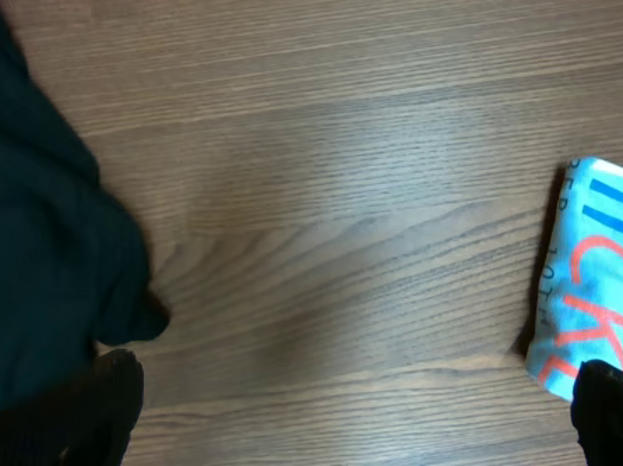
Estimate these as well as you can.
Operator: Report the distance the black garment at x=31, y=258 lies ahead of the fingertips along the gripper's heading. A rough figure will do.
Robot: 190 mm
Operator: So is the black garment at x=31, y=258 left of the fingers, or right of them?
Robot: left
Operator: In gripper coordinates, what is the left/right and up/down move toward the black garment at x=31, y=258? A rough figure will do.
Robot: left 224 mm, down 88 mm
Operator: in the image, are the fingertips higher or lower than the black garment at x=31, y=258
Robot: lower
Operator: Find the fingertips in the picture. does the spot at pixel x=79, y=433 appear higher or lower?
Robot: lower
